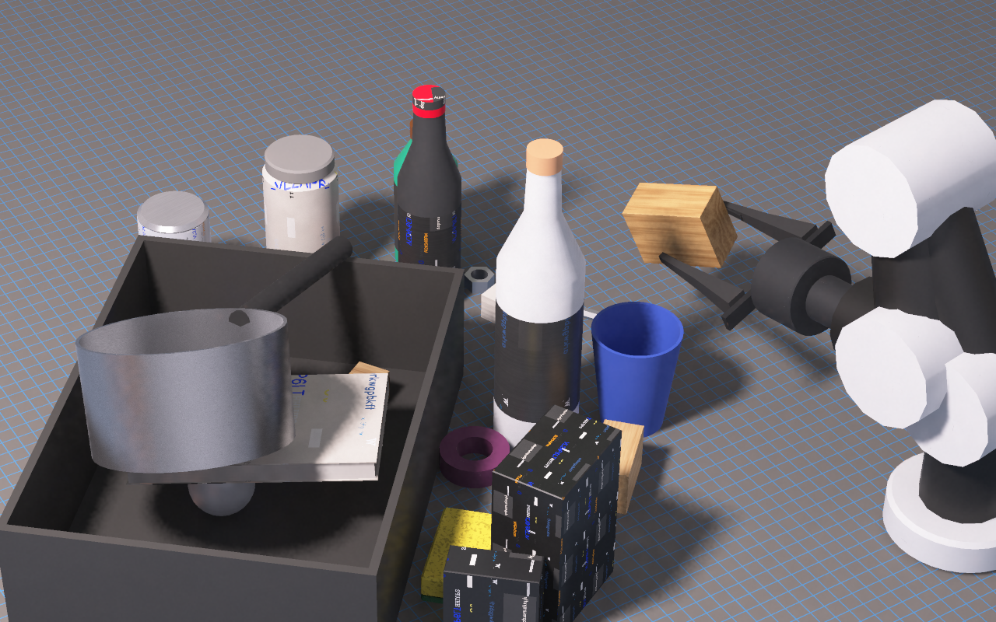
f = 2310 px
Q: Find the distance between the jar at [300, 193] and the camera.
A: 2.13 metres
Q: Which object lies further away from the lens, the block at [680, 223] or the surface at [535, 534]?
A: the block at [680, 223]
Q: Do you think the bottle at [538, 304] or the surface at [983, 64] is closer to the camera?
A: the bottle at [538, 304]
Q: When you look at this picture and think about how far things are from the camera, which would you say is nearer, the surface at [305, 108] or the surface at [364, 328]?
A: the surface at [364, 328]
